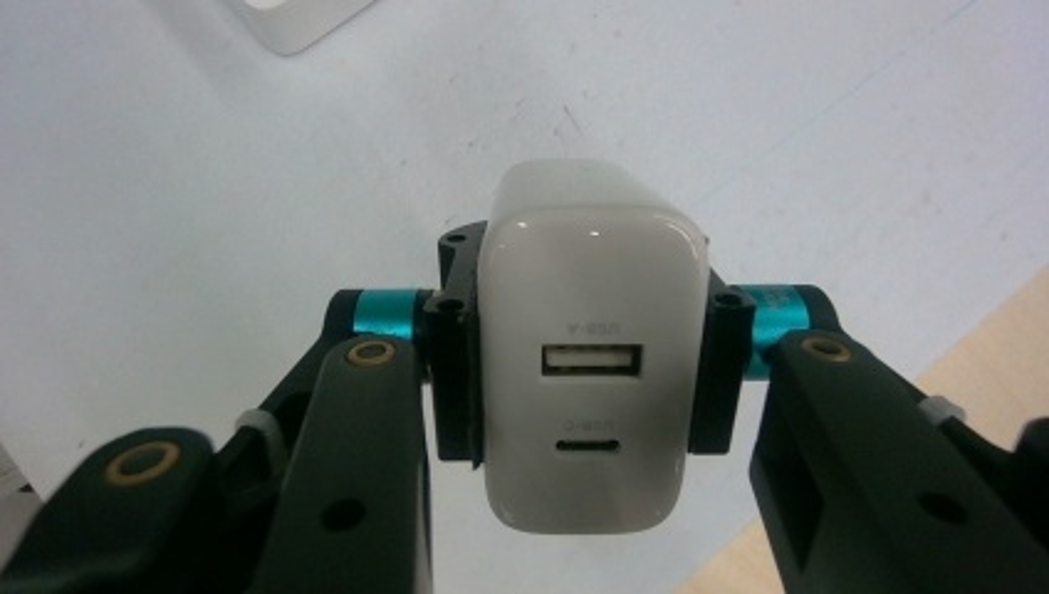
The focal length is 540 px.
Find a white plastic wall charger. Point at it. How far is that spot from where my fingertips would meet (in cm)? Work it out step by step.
Where the fingertips would meet: pixel (566, 328), depth ≈ 11.2 cm
White plastic wall charger: pixel (592, 266), depth ≈ 7.8 cm
Ahead = object depth - fingertip depth = 7.8 - 11.2 = -3.4 cm
Right of the fingertips ≈ 0.1 cm
Down from the fingertips ≈ -1.1 cm
Total distance = sqrt(ahead^2 + right^2 + down^2) = sqrt((-3.4)^2 + 0.1^2 + (-1.1)^2) = 3.6 cm
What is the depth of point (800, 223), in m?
0.239
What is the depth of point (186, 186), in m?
0.199
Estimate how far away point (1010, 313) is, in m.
0.255
